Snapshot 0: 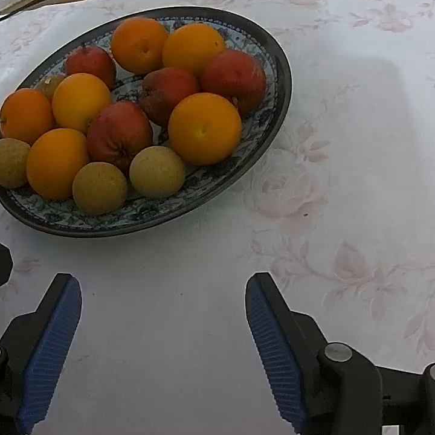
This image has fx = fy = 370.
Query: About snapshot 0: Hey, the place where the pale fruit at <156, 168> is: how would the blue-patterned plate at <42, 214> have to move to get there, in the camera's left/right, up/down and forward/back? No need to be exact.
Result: right: 6cm, up: 2cm, back: 2cm
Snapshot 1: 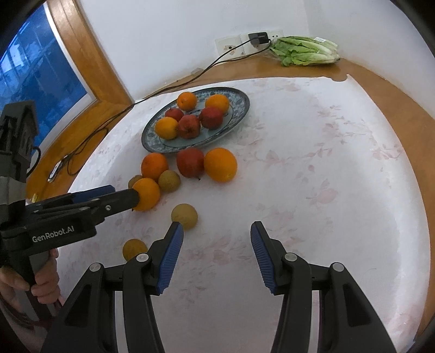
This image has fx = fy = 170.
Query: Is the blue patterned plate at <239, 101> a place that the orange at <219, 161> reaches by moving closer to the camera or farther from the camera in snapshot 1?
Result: farther
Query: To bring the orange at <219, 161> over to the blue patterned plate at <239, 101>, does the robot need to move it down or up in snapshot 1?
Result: up
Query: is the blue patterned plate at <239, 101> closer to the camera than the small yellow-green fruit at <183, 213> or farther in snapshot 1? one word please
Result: farther
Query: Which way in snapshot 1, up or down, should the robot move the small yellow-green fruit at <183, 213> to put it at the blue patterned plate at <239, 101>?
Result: up
